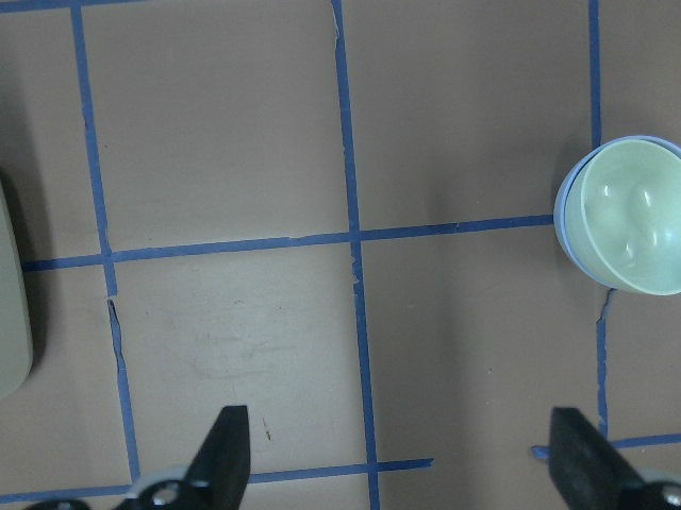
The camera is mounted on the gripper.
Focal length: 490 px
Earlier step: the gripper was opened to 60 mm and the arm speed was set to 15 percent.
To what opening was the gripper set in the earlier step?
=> 60 mm.
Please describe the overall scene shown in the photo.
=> The photo looks down on a flat surface divided into a grid by strips of tape. Nested round containers stand on the right, and part of a pale object with a rounded corner is visible at the left edge. Two dark gripper fingers appear along the bottom edge.
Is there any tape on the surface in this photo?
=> Yes, there is.
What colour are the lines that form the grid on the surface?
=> Blue.
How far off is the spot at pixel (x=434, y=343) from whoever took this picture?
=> 501 mm.
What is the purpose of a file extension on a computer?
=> A file extension indicates the format of a file and helps the system choose a suitable program to open it.
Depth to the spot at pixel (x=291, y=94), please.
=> 473 mm.
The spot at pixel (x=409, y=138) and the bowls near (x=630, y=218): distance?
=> 226 mm.
